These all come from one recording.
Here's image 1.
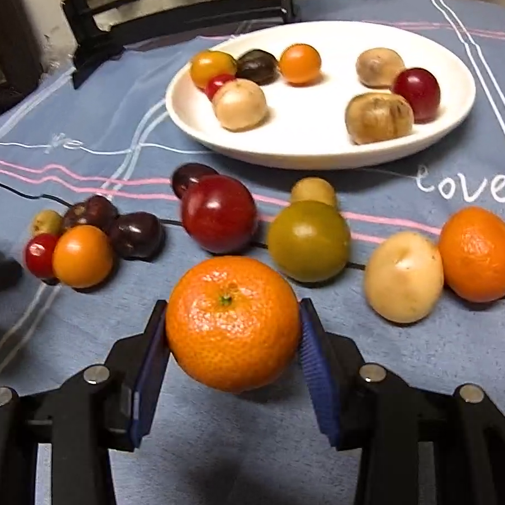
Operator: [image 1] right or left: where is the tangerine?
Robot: left
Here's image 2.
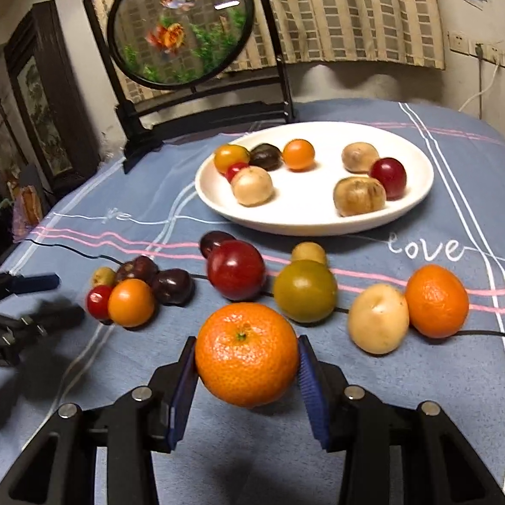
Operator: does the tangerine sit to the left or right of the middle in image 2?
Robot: left
